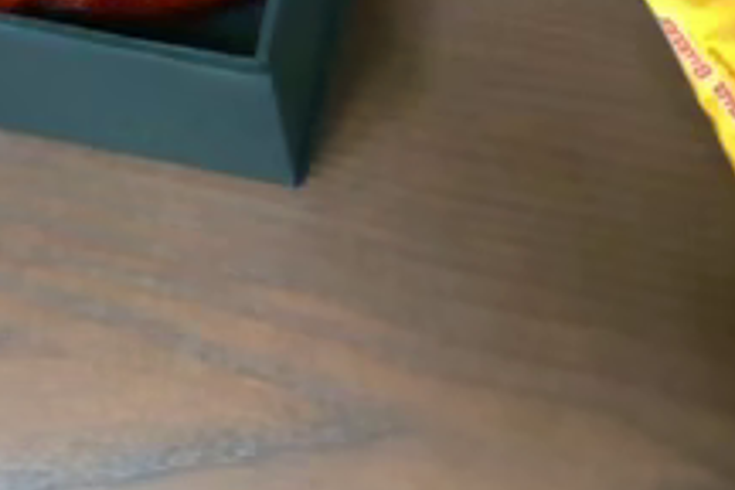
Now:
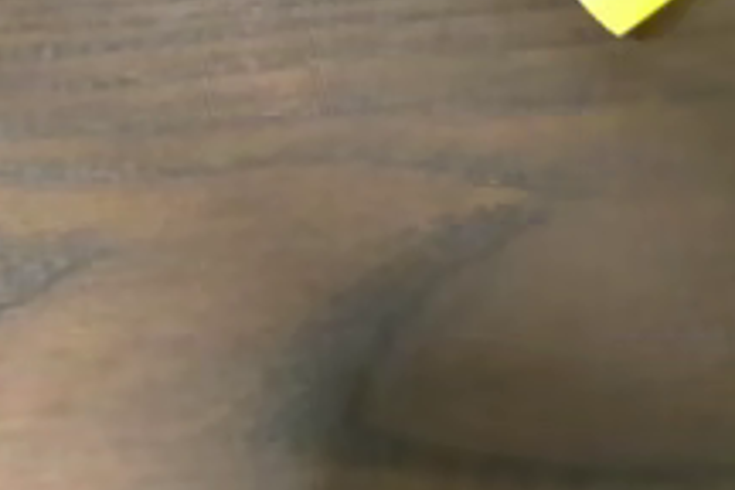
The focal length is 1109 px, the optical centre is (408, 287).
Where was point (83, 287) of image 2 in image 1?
[393, 449]
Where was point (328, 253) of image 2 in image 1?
[573, 479]
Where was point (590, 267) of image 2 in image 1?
out of view
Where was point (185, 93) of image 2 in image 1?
[499, 320]
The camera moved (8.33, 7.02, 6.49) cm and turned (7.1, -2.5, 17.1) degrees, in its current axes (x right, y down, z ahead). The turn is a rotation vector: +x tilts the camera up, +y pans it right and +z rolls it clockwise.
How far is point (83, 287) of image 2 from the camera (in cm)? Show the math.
Match in image 1: (393, 449)
Lens distortion: small
Corrected for the turn = (393, 449) rotated by (-7.1, 2.5, -17.1) degrees = (511, 581)
Parallax in x = 511 - 83 = 428 px
Pixels from centre = 511 - 408 = 103 px
Depth = (focal length · move right - pixels from centre · move ahead) / parallax = (1109 · 8.33 - 103 · 6.49) / 428 = (9237.97 - 668.47) / 428 = 8569.5 / 428 = 20.0 cm
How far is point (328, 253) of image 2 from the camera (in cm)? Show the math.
Match in image 1: (573, 479)
Lens distortion: small
Corrected for the turn = (573, 479) rotated by (-7.1, 2.5, -17.1) degrees = (699, 557)
Parallax in x = 699 - 328 = 371 px
Pixels from centre = 699 - 408 = 291 px
Depth = (focal length · move right - pixels from centre · move ahead) / parallax = (1109 · 8.33 - 291 · 6.49) / 371 = (9237.97 - 1888.59) / 371 = 7349.38 / 371 = 19.8 cm
